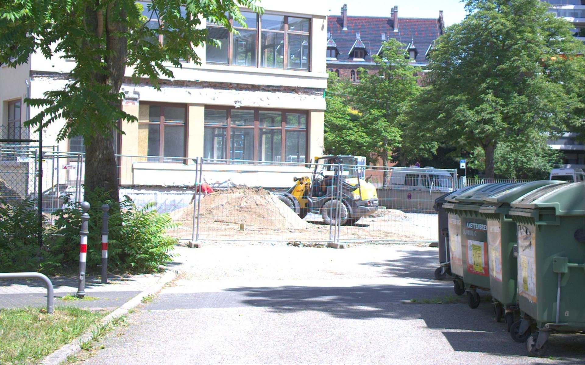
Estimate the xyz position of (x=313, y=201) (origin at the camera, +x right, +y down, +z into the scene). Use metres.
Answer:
(0.81, 0.83, 37.58)

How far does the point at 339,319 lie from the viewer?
11.0m

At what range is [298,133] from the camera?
1823 inches

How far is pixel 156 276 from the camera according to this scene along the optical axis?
14.7 meters

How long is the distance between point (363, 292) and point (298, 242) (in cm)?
1193

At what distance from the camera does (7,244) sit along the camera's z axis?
14.7 m

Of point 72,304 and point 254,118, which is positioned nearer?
point 72,304

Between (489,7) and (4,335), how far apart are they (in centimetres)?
4908

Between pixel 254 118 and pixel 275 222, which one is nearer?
pixel 275 222

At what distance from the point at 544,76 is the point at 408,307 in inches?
1726

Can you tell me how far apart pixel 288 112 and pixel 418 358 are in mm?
38283

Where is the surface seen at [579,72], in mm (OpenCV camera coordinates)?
(15234, -5583, 55078)

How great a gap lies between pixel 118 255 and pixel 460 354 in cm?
638

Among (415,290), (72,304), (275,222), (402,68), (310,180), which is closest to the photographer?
(72,304)

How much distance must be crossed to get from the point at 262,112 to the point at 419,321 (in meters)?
37.3

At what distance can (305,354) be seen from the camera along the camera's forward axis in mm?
8638

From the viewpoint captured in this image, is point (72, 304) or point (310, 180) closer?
point (72, 304)

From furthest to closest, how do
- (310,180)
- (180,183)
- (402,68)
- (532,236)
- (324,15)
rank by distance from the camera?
1. (402,68)
2. (324,15)
3. (180,183)
4. (310,180)
5. (532,236)

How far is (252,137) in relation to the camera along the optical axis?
149 feet

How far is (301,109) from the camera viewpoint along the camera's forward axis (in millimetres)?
46292

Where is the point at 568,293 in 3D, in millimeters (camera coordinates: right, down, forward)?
(2241, 916, 8422)

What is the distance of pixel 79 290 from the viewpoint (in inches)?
508

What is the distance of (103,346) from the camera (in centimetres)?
877
